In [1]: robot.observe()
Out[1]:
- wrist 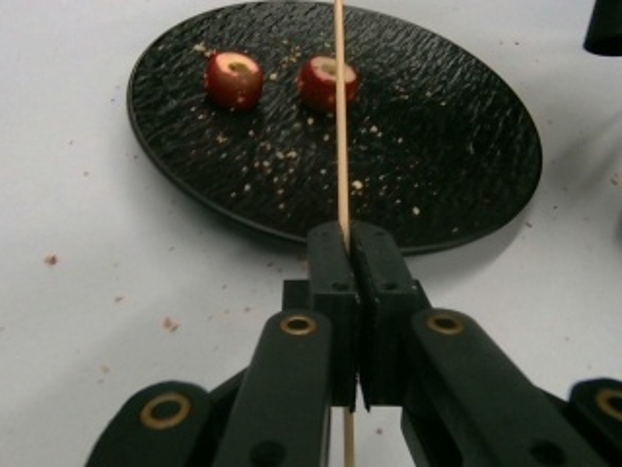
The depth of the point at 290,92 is 235 mm.
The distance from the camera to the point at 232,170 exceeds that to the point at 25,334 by 42 mm.
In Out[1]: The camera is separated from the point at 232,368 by 142 mm.
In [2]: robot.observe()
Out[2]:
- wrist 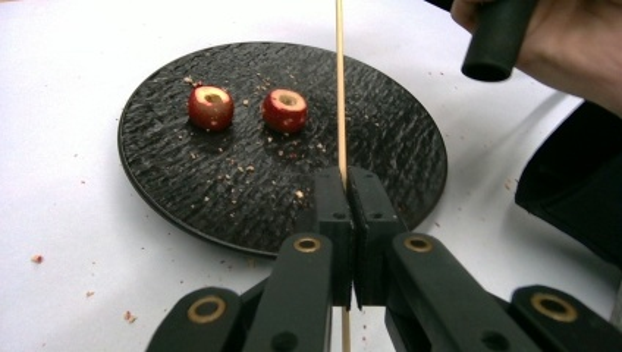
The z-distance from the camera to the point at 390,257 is 71 mm.
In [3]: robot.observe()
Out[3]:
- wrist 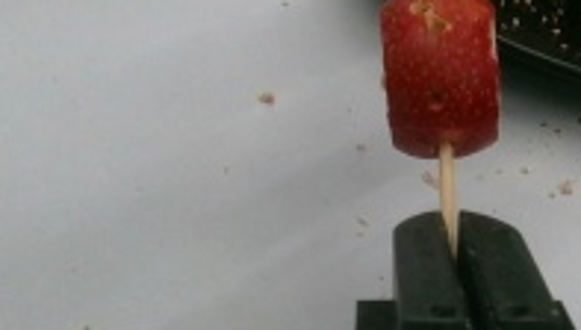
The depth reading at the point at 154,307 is 145 mm.
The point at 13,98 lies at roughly 190 mm from the camera.
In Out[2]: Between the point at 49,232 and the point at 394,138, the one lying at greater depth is the point at 394,138.
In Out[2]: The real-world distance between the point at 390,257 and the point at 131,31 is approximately 332 mm.
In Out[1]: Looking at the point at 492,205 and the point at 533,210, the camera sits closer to the point at 492,205.
